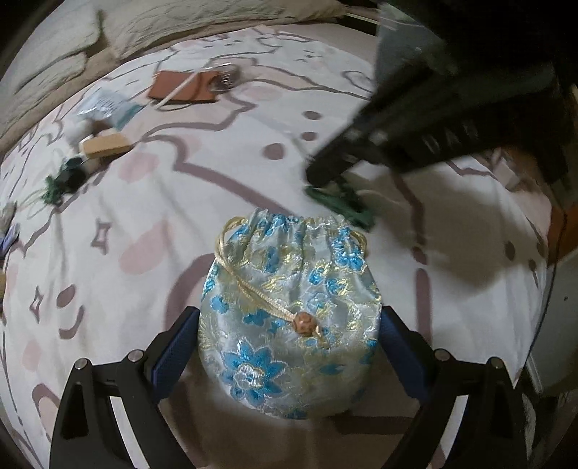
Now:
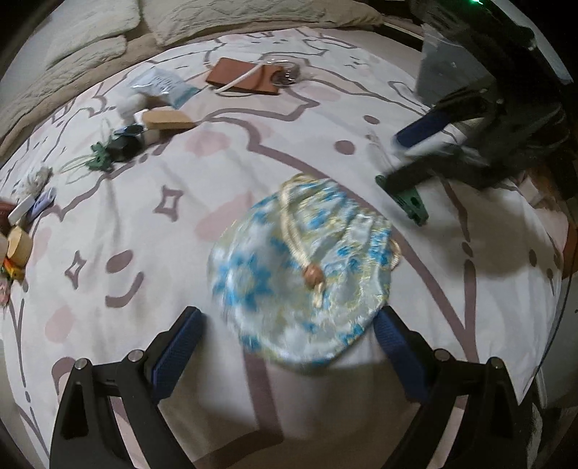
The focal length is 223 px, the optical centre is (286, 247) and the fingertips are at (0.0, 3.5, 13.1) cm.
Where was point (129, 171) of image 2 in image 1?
[74, 203]
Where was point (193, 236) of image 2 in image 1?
[119, 269]
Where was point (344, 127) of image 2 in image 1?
[276, 129]
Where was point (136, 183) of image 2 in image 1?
[78, 216]
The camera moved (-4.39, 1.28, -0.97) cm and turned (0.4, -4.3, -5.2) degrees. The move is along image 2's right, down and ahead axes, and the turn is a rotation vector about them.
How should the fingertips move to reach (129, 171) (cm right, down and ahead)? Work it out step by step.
In image 1: (74, 203)
Lens distortion: too large to triangulate
Estimated depth ≈ 16.5 cm
Right of the camera ≈ -15.1 cm
Down from the camera ≈ -7.3 cm
Offset = (right, down, depth) − fingertips = (-15.1, -7.3, 16.5) − (0.0, 3.5, 13.1) = (-15.1, -10.8, 3.4) cm
Would the fingertips close on that exact spot? no
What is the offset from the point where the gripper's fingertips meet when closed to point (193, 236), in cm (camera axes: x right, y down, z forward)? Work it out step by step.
In image 1: (119, 269)
Lens distortion: too large to triangulate
Estimated depth ≈ 13.6 cm
Right of the camera ≈ -6.1 cm
Down from the camera ≈ -0.7 cm
Offset = (right, down, depth) − fingertips = (-6.1, -0.7, 13.6) − (0.0, 3.5, 13.1) = (-6.1, -4.2, 0.5) cm
Would the fingertips close on that exact spot? no
